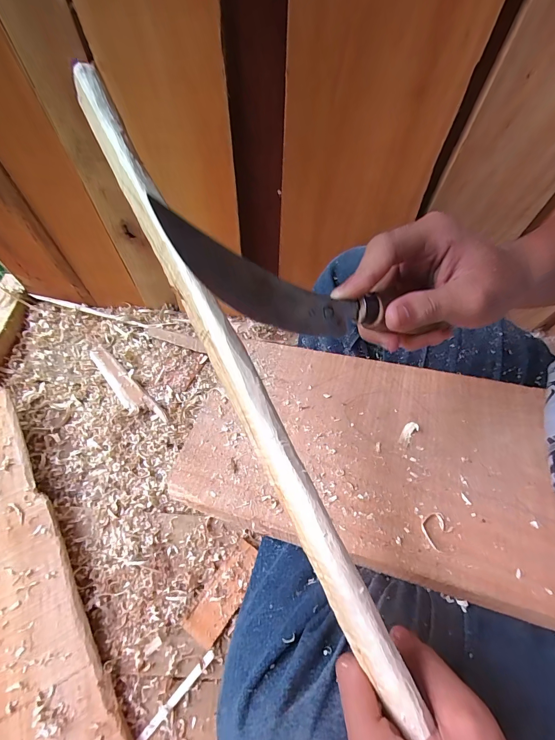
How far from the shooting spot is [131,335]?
0.57 m

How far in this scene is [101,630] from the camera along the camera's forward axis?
0.38 m

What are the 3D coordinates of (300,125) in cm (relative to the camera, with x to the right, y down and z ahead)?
(2.4, -24.5, 35.4)

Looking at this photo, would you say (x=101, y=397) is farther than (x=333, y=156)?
Yes

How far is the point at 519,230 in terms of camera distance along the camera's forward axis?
43.2cm

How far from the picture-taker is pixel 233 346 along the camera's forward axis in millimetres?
167

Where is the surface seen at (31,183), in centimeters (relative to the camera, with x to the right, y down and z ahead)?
(-28.1, -21.0, 40.4)

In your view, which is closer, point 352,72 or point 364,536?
point 364,536

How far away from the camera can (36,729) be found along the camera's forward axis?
12.90 inches

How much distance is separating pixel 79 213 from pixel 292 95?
293 mm

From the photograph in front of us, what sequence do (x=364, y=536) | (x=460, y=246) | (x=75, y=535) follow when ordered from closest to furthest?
(x=460, y=246) → (x=364, y=536) → (x=75, y=535)

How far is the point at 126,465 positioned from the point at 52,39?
45.0 cm

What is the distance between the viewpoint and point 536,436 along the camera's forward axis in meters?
0.29

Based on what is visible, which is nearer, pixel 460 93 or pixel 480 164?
pixel 460 93

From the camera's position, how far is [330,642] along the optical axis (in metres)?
0.20

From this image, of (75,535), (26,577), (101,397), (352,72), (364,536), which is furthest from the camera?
(101,397)

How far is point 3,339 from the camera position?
54.7 cm

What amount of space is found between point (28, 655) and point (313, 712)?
1.191 feet

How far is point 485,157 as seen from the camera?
362 mm

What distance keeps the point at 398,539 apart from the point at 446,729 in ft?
0.34

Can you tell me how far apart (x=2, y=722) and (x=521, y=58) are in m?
0.80

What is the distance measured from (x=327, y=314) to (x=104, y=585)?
451 mm

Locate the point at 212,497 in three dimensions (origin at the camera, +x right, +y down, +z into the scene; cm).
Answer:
(-5.5, 10.9, 27.8)
